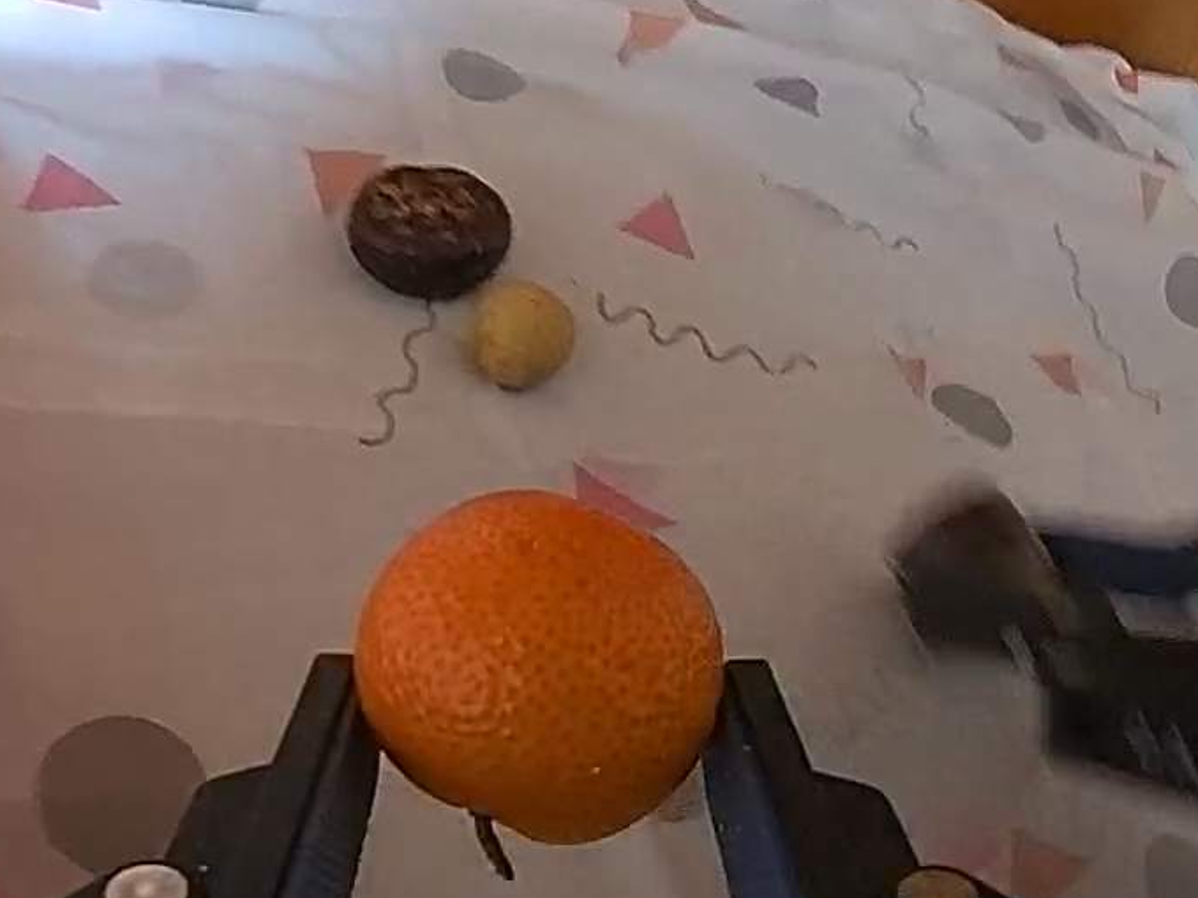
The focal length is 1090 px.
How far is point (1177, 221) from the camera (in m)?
0.506
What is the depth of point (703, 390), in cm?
29.8
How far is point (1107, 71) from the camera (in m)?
0.568
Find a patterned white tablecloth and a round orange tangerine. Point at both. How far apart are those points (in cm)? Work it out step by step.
Patterned white tablecloth: at (897, 163), depth ≈ 43.3 cm
Round orange tangerine: at (539, 660), depth ≈ 9.9 cm
Difference across the image ≈ 19.7 cm
Depth difference = 43.3 - 9.9 = 33.4 cm
Distance = √(difference across the image² + depth difference²) = √(19.7² + 33.4²) = 38.8 cm
